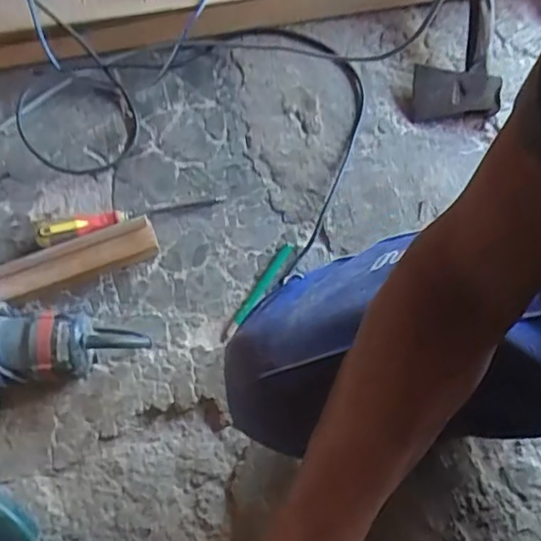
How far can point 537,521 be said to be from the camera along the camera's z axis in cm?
64.4

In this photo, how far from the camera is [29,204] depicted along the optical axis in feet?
2.566

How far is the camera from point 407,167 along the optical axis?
2.607 feet

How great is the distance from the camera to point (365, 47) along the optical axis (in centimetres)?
89.0

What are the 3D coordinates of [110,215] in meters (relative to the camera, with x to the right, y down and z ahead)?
(-0.197, -0.067, 0.744)

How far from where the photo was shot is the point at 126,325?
0.727 m

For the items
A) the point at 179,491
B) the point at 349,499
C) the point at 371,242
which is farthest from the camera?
the point at 371,242

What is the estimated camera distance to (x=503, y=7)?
35.63 inches

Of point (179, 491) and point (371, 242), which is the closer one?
point (179, 491)

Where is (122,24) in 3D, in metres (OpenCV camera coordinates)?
(-0.201, -0.334, 0.820)

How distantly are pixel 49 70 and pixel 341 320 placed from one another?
61.4 cm

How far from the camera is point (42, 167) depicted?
2.610ft

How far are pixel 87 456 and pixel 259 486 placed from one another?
0.637 ft

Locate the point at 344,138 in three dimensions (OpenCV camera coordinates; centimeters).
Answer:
(9.9, -17.8, 81.4)

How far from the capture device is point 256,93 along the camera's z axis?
0.858 meters

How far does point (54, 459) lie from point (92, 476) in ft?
0.149

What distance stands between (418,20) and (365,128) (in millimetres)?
225

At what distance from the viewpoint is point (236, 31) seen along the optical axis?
2.860ft

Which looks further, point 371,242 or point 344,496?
point 371,242

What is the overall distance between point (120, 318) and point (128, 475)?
0.182m

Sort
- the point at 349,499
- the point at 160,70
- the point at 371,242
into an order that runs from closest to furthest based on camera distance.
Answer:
the point at 349,499
the point at 371,242
the point at 160,70

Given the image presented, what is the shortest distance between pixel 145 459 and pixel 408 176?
47.5 centimetres

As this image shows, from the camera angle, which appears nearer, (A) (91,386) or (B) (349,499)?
(B) (349,499)
